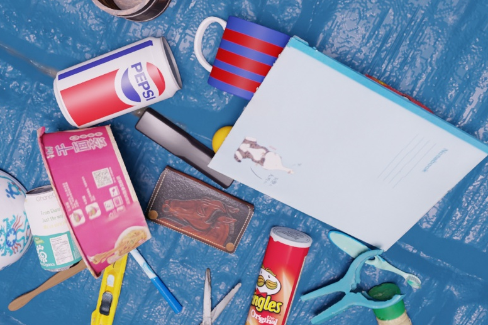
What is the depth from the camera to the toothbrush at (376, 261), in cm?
71.8
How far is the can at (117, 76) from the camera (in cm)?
65.7
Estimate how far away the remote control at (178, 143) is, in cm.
69.9
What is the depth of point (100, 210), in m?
0.61
